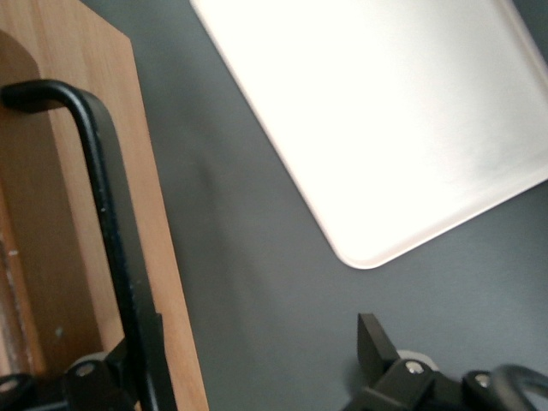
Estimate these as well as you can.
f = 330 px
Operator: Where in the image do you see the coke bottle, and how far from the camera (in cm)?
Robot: The camera can't see the coke bottle from here.
Operator: Point to a pale rectangular tray.
Robot: x=385, y=111
Operator: Depth to the surface at x=94, y=265, please. (in cm) Reply in plain English.
Robot: I'd estimate 14.9 cm.
